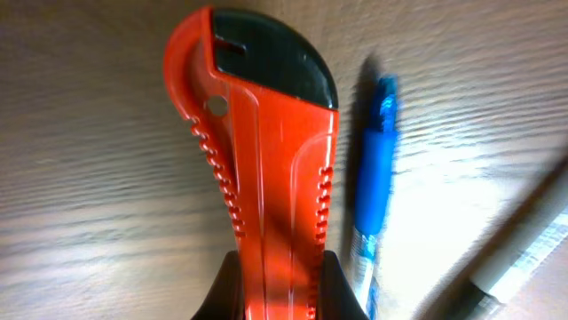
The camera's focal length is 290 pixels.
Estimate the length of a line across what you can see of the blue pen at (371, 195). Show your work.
Real size ≈ 1.1 cm
Edge pixels: (357, 194), (388, 198)
Size in pixels = √((388 − 357)² + (198 − 194)²) = 31 px
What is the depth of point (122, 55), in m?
0.090
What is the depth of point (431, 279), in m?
0.136
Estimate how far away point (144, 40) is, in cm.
8.8
